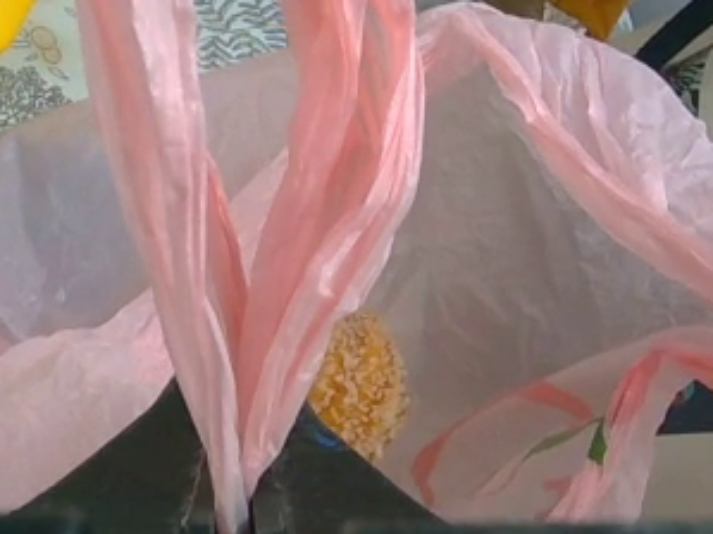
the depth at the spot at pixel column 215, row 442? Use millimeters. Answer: 98
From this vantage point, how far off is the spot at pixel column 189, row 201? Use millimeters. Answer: 92
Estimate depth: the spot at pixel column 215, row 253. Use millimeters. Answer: 97
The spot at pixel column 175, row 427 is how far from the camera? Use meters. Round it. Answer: 0.10
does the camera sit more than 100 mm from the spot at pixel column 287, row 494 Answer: No
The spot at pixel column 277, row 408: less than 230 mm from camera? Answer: Yes
